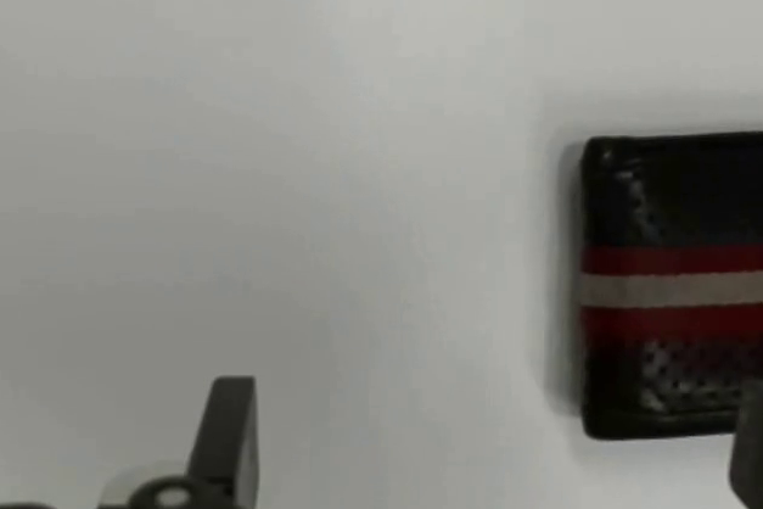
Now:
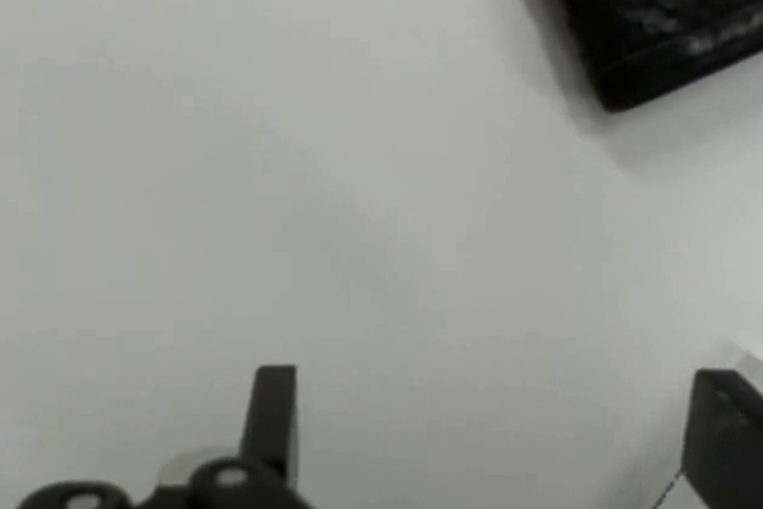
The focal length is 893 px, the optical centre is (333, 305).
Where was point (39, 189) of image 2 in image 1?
[117, 306]
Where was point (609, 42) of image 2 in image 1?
[609, 397]
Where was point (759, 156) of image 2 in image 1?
[669, 492]
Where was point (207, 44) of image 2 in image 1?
[305, 249]
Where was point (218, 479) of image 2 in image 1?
on the gripper
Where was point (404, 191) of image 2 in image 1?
[409, 421]
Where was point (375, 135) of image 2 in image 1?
[406, 371]
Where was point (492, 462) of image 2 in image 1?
out of view
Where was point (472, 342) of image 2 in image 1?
out of view
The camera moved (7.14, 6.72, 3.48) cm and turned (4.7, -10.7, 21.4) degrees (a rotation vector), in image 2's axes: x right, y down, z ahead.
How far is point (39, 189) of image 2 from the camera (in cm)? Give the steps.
In image 1: (117, 306)
Lens distortion: small
Corrected for the turn = (117, 306) rotated by (-4.7, 10.7, -21.4) degrees = (312, 424)
Parallax in x = 312 - 39 = 273 px
Pixels from centre = 312 - 333 = -21 px
Depth = (focal length * move right - pixels from centre * move ahead) / parallax = (893 * 7.14 - (-21) * 3.48) / 273 = (6376.02 - (-73.08)) / 273 = 6449.1 / 273 = 23.6 cm
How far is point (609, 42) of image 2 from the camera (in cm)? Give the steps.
In image 1: (609, 397)
Lens distortion: small
Corrected for the turn = (609, 397) rotated by (-4.7, 10.7, -21.4) degrees = (835, 331)
Parallax in y = 331 - 42 = 289 px
Pixels from centre = 331 - 305 = 26 px
Depth = (focal length * move down - pixels from centre * move ahead) / parallax = (893 * 6.72 - 26 * 3.48) / 289 = (6000.96 - 90.48) / 289 = 5910.48 / 289 = 20.5 cm
